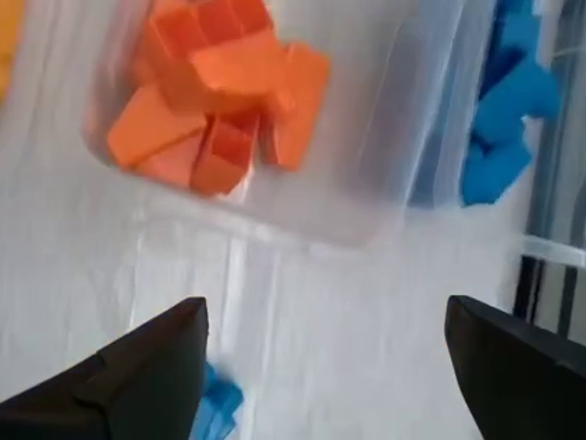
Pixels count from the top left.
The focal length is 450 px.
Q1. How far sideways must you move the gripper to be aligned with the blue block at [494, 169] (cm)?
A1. 17.1 right

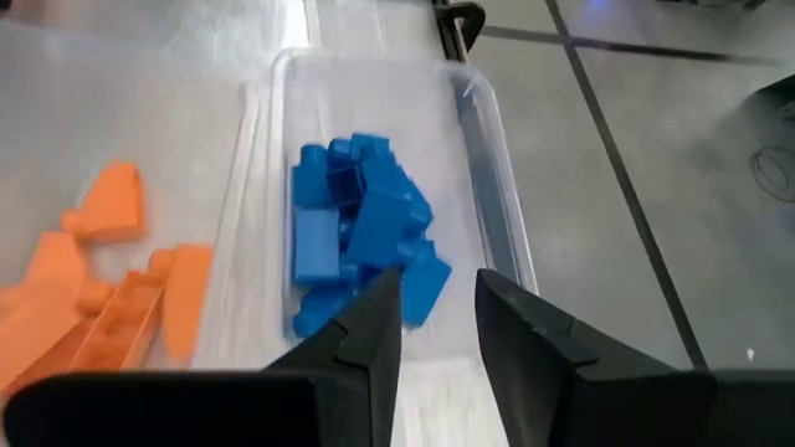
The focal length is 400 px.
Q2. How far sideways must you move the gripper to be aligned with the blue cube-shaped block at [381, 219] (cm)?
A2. 2.3 left

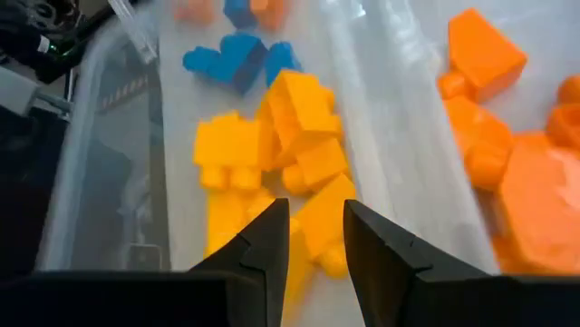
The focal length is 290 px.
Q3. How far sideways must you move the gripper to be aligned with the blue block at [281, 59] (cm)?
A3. 1.9 left

